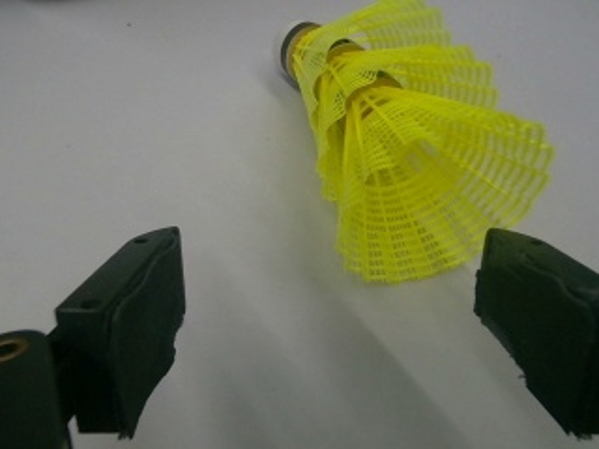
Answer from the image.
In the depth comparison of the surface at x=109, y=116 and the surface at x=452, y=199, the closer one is the surface at x=452, y=199.
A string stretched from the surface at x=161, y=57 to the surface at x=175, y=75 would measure 18 mm.
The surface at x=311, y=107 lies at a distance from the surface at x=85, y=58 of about 130 mm.
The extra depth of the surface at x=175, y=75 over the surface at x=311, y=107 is 51 mm.
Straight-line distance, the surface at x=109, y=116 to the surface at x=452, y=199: 145 mm.
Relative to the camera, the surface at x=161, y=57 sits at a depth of 206 mm.
